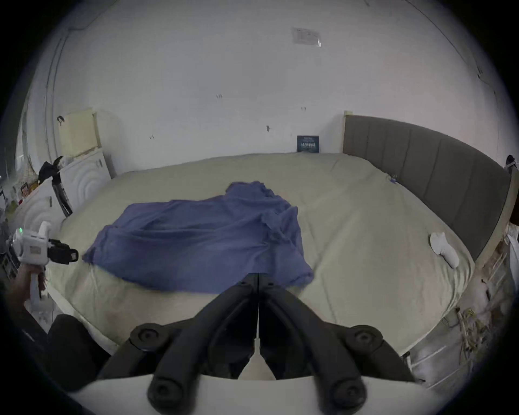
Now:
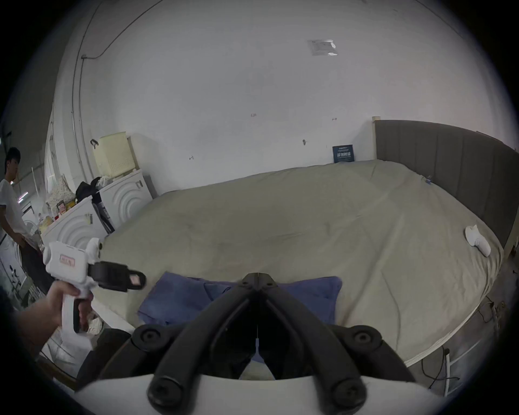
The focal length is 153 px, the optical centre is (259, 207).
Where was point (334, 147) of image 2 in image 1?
[299, 137]
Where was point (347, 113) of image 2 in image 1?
[318, 104]
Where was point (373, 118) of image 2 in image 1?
[345, 112]
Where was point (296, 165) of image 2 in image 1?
[257, 152]
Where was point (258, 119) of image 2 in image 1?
[223, 101]
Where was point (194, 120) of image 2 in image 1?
[159, 98]
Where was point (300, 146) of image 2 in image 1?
[263, 132]
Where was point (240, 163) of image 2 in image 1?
[199, 145]
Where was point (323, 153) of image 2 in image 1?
[286, 141]
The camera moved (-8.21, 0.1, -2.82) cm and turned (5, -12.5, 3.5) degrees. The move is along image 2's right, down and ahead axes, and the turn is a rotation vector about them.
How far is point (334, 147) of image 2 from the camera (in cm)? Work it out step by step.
Match in image 1: (299, 137)
Lens distortion: too large to triangulate
Estimated depth: about 106.1 cm
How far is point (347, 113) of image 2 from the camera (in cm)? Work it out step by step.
Match in image 1: (318, 104)
Lens distortion: too large to triangulate
Estimated depth: about 91.1 cm
